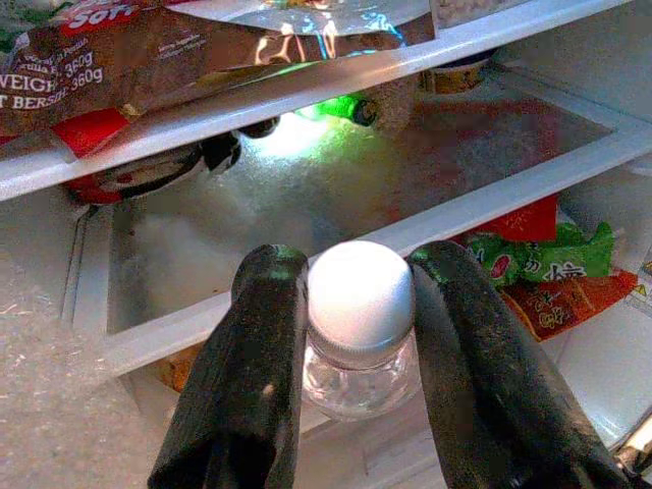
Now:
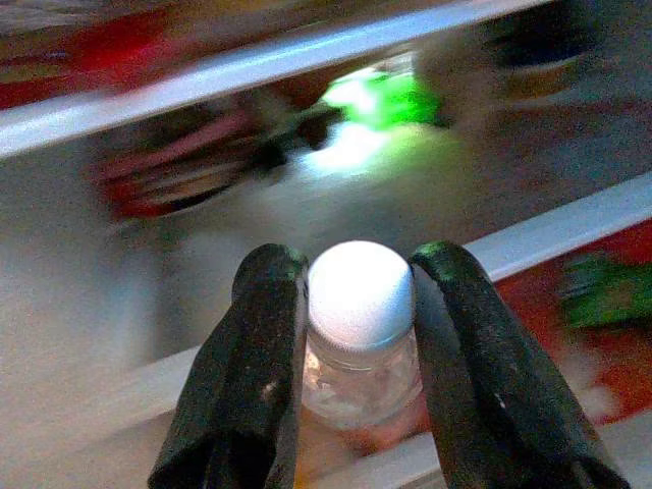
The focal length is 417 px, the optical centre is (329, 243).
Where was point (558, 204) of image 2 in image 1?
[450, 197]
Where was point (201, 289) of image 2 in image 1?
[160, 268]
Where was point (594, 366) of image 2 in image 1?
hidden
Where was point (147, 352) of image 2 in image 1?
[118, 323]
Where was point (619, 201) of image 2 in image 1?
[492, 197]
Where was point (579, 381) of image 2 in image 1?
hidden
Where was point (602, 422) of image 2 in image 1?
hidden
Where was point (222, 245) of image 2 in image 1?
[177, 227]
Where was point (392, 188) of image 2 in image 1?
[323, 178]
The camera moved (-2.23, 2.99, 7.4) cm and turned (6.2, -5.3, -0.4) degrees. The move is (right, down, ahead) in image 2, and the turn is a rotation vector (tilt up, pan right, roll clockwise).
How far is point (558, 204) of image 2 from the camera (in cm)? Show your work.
In image 1: (450, 197)
Lens distortion: small
Corrected for the turn = (450, 197) rotated by (-6.2, 5.3, 0.4) degrees = (492, 243)
Parallax in x = 492 - 558 = -66 px
Pixels from centre = 492 - 329 = 163 px
Depth = (focal length * move right - pixels from centre * move ahead) / parallax = (417 * (-2.23) - 163 * 7.4) / (-66) = (-929.91 - 1206.2) / (-66) = -2136.11 / (-66) = 32.4 cm
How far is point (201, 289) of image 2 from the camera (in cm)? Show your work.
In image 1: (160, 268)
Lens distortion: small
Corrected for the turn = (160, 268) rotated by (-6.2, 5.3, 0.4) degrees = (201, 311)
Parallax in y = 311 - 289 = 22 px
Pixels from centre = 311 - 243 = 68 px
Depth = (focal length * move down - pixels from centre * move ahead) / parallax = (417 * 2.99 - 68 * 7.4) / 22 = (1246.83 - 503.2) / 22 = 743.63 / 22 = 33.8 cm
